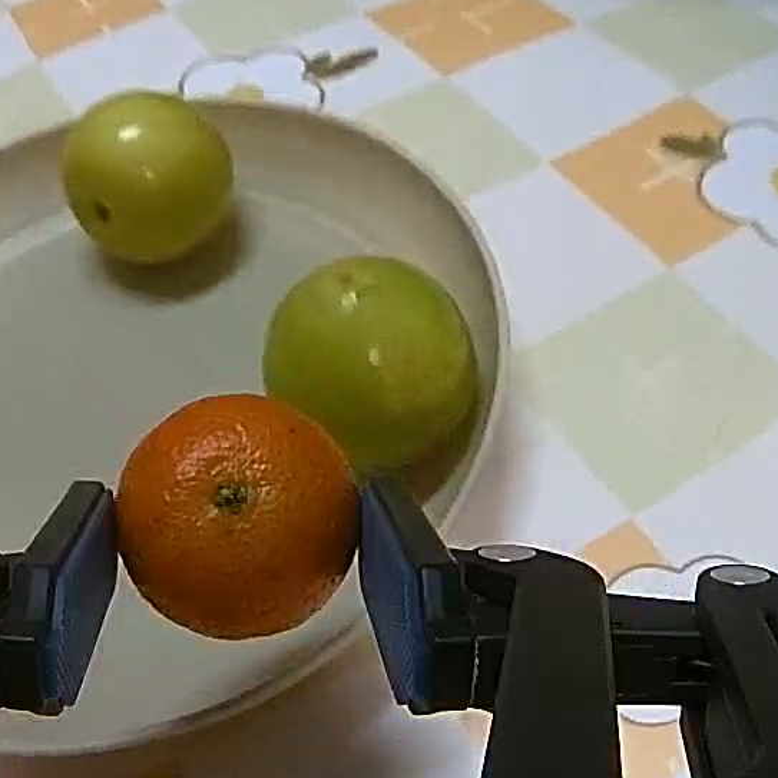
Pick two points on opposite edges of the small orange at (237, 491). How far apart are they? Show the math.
True size ≈ 3.3 cm
Edge pixels: (237, 394), (237, 638)
Apparent size = 638 - 394 = 244 px
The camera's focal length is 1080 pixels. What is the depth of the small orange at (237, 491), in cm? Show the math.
Depth = focal length * true size / apparent size = 1080 * 3.3 / 244 = 14.6 cm
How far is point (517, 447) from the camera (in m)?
0.240
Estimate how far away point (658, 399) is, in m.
0.238
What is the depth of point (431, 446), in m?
0.222
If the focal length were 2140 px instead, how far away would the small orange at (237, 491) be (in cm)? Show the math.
Depth = focal length * true size / apparent size = 2140 * 3.3 / 244 = 28.9 cm
